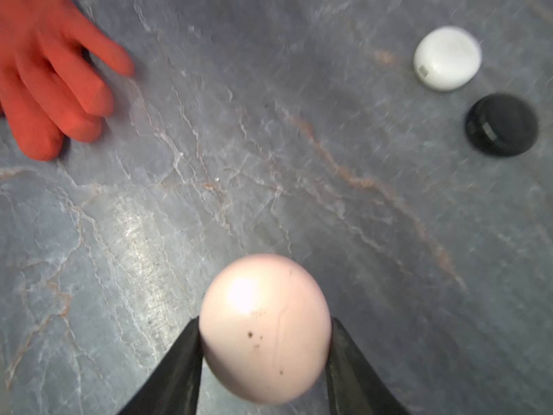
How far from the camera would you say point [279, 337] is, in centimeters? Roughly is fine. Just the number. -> 8
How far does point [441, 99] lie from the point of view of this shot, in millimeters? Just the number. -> 208
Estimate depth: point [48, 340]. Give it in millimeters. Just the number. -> 142
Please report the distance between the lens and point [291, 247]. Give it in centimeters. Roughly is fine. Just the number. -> 17
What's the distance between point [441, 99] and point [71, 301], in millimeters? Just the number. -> 320
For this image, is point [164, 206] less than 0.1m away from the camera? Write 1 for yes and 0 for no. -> 0
